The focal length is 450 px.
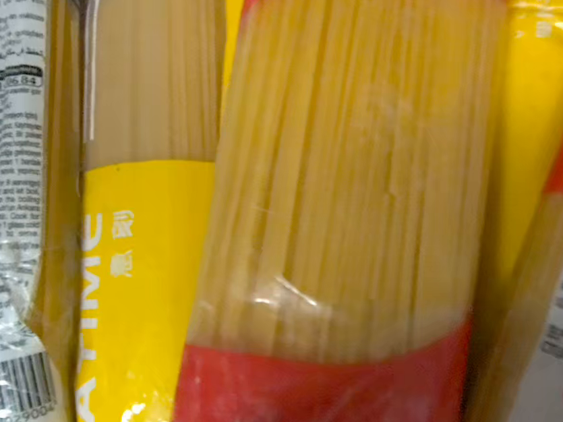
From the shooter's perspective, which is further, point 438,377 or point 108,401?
point 108,401

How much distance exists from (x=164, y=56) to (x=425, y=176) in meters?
0.11

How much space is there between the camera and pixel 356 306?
118 millimetres

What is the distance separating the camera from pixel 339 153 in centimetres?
12.9

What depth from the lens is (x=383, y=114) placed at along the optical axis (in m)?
0.13

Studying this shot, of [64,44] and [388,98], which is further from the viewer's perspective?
[64,44]

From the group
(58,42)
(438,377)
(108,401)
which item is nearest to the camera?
(438,377)

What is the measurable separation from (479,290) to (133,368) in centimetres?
11.8

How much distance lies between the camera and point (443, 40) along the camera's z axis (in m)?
0.13

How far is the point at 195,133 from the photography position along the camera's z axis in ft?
0.58

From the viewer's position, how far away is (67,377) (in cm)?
17.6

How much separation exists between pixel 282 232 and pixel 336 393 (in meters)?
0.04

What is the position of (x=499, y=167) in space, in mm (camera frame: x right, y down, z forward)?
(72, -14, 138)

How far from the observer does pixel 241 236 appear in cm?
13.3

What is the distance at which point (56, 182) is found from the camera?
0.18 meters

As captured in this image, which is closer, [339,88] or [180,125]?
[339,88]

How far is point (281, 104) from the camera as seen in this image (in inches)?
5.43

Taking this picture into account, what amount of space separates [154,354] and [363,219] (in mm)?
88

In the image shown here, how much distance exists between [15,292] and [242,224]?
8.6cm

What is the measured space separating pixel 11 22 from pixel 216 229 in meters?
0.11

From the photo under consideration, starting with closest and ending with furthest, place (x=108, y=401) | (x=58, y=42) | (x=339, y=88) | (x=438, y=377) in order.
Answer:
(x=438, y=377), (x=339, y=88), (x=108, y=401), (x=58, y=42)

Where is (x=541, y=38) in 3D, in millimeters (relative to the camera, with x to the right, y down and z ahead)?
(86, -54, 140)

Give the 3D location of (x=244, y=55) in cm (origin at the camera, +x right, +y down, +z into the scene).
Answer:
(-0.9, -4.3, 14.8)
